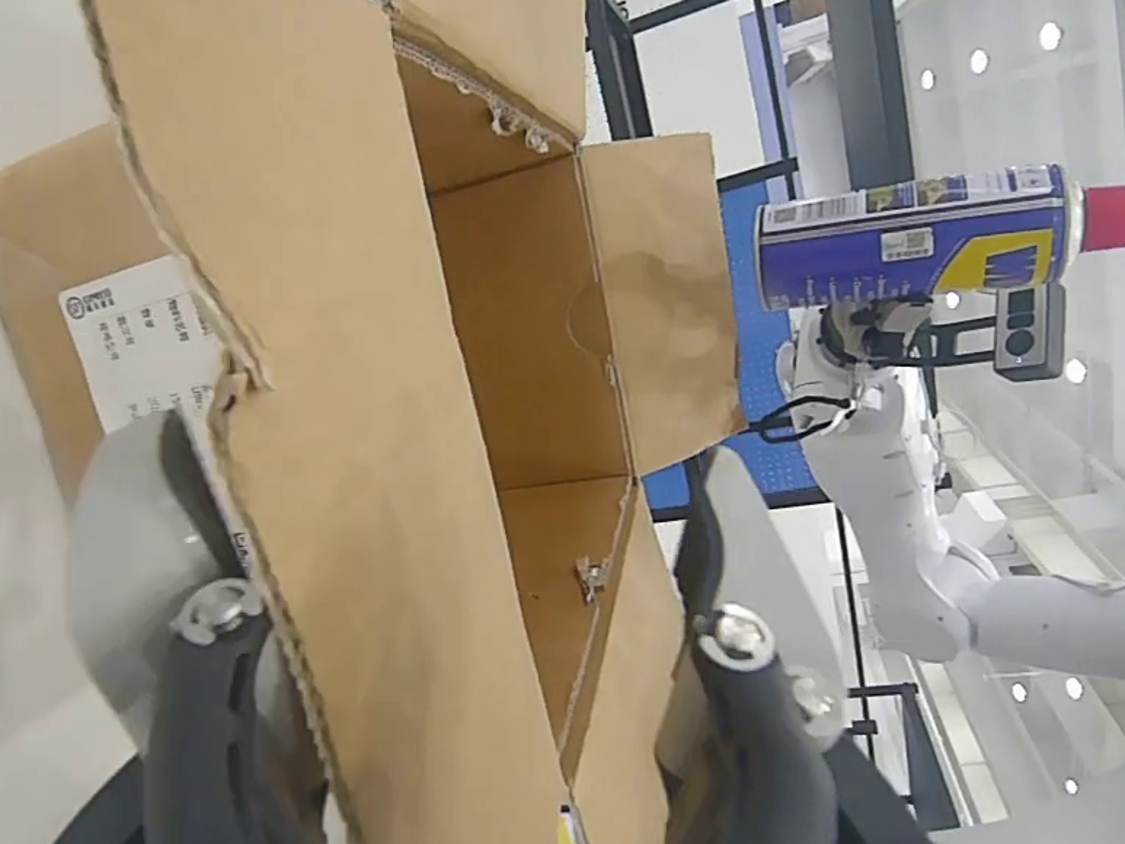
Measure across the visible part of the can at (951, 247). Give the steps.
Actual size ≈ 6.2 cm
Edge pixels: (942, 178), (957, 290)
Size in the image = √((957 − 942)² + (290 − 178)²) = 113 px
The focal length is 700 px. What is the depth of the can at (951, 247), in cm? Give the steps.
Distance = focal length × actual size / size in the image = 700 × 6.2 / 113 = 38.4 cm
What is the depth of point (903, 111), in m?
0.845
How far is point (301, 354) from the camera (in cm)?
10.6
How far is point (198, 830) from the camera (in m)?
0.068
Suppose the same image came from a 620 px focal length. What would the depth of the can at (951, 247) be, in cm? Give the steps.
Distance = focal length × actual size / size in the image = 620 × 6.2 / 113 = 34.0 cm
